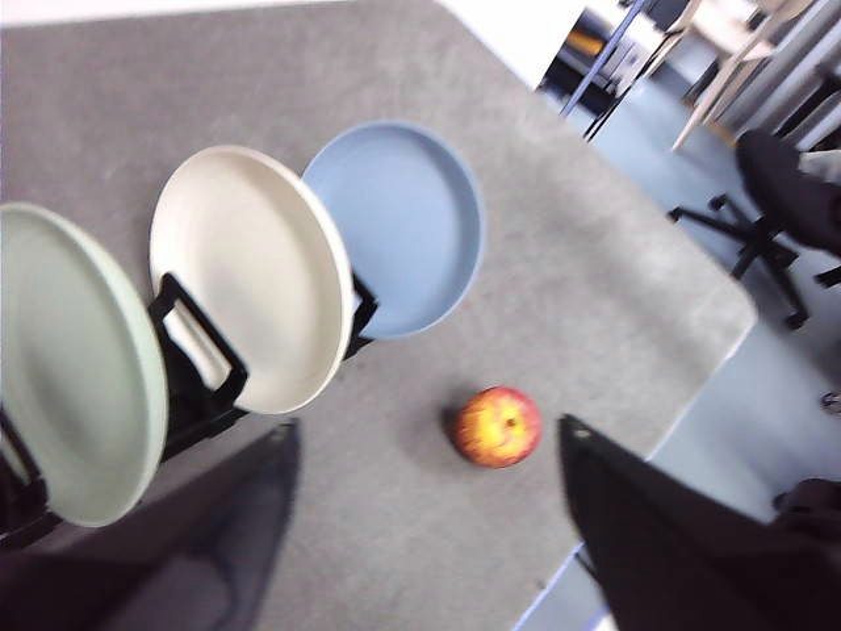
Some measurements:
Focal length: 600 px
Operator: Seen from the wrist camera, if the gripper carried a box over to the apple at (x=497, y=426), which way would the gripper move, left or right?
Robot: right
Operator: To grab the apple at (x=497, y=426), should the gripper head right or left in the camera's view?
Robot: right
